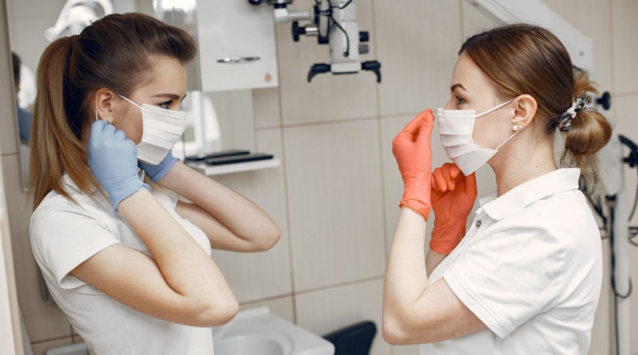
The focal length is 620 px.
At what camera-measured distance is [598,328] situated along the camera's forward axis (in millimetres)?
2604

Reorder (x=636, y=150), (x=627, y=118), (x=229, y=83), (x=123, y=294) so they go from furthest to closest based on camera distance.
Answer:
(x=627, y=118) > (x=636, y=150) > (x=229, y=83) > (x=123, y=294)

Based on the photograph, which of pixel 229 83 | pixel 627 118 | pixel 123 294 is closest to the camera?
pixel 123 294

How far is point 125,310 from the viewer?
118cm

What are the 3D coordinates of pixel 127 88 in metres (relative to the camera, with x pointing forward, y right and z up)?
(1.22, -0.38, 0.18)

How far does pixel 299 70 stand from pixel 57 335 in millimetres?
1098

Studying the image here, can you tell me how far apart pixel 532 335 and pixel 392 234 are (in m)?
1.14

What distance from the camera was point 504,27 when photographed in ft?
4.18

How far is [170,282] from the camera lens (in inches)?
43.8

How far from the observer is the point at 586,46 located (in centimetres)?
183

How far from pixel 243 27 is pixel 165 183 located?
1.94 feet

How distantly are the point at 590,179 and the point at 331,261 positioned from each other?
1032mm

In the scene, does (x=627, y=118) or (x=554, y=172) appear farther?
(x=627, y=118)

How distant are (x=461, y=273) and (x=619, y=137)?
1354mm

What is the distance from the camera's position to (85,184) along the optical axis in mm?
1216

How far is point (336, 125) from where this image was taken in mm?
2143

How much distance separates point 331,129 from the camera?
84.1 inches

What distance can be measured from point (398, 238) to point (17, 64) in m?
1.16

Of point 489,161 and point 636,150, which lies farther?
point 636,150

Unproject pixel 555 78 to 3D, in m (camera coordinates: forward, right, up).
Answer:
(1.20, 0.46, 0.19)

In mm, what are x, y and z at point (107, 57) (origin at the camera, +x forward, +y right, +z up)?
(1213, -415, 234)

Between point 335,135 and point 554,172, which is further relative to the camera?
point 335,135

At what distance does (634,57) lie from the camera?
8.46ft
